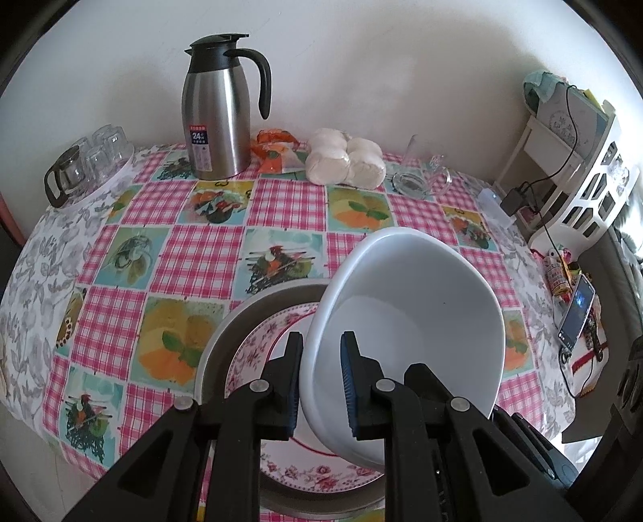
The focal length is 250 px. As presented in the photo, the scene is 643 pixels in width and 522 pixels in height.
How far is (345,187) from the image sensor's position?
444 millimetres

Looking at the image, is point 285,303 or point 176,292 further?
point 176,292

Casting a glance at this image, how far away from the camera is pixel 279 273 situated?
32.4cm

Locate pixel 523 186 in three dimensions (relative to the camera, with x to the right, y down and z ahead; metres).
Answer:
(0.479, -0.213, 0.407)

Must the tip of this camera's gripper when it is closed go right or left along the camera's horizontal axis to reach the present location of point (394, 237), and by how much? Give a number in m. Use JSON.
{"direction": "right", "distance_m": 0.035}

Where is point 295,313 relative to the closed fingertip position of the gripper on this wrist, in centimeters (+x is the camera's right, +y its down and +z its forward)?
(-2.4, 0.2, 10.6)

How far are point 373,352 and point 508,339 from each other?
32.8 cm

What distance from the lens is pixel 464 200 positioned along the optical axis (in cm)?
49.9

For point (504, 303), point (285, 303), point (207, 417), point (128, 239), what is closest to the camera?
point (207, 417)

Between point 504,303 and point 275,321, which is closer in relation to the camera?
point 275,321

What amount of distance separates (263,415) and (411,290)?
11.2 centimetres

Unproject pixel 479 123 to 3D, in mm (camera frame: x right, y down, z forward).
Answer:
(441, -424, 482)

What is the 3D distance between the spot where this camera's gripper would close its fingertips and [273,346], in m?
0.116

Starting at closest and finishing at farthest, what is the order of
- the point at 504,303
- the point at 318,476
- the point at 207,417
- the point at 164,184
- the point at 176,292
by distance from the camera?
1. the point at 207,417
2. the point at 318,476
3. the point at 176,292
4. the point at 504,303
5. the point at 164,184

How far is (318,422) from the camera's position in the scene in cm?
7.5

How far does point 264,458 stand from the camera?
0.162 m

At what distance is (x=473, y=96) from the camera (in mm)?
418

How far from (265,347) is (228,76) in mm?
404

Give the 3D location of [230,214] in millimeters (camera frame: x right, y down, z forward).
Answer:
(-145, -100, 371)

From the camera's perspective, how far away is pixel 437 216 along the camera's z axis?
17.42 inches

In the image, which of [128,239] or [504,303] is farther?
[504,303]

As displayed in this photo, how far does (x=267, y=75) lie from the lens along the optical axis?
28.1 cm

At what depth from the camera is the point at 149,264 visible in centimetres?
30.1

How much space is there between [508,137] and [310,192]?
0.647 m

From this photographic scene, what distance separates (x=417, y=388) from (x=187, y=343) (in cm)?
25.0

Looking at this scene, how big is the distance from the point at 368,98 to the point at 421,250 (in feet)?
1.760

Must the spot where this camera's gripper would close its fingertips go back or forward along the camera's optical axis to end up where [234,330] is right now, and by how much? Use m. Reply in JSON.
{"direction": "forward", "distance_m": 0.081}
